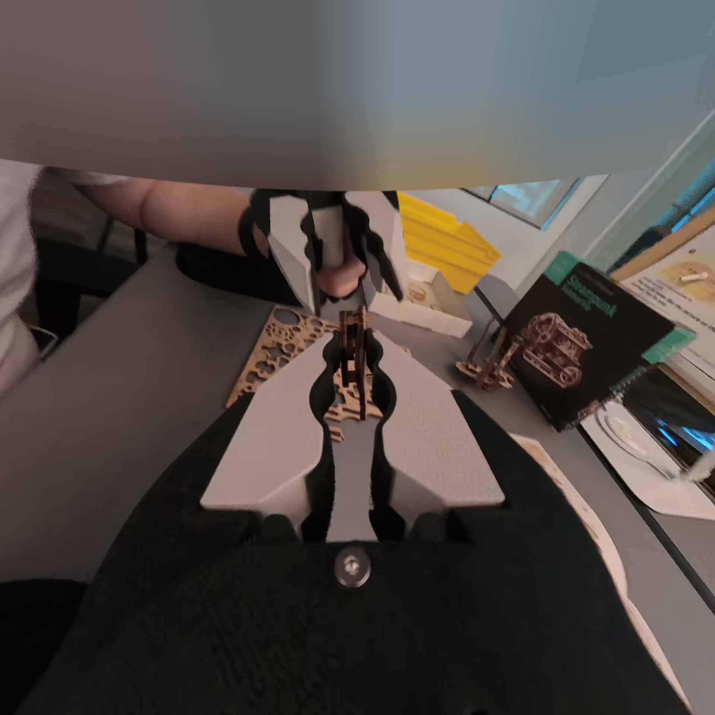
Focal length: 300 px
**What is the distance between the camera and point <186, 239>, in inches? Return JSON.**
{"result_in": 13.8}

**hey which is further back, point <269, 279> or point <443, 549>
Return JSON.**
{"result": "point <269, 279>"}

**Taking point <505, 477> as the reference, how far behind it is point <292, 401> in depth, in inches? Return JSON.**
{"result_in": 0.9}

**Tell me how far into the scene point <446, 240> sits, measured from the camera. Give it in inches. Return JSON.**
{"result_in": 22.1}

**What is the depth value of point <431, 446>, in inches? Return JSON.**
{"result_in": 3.0}

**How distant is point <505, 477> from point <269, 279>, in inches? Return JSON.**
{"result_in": 14.0}

